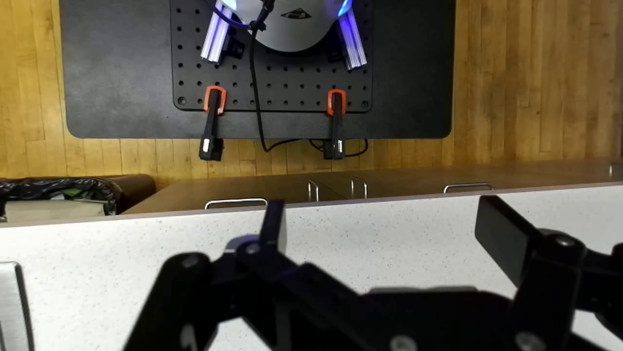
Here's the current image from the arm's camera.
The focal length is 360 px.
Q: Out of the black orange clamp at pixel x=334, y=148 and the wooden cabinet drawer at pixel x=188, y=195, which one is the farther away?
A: The wooden cabinet drawer.
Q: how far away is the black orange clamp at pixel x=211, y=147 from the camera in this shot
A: That's 19.9 in.
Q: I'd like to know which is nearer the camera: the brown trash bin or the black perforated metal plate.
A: The closer one is the black perforated metal plate.
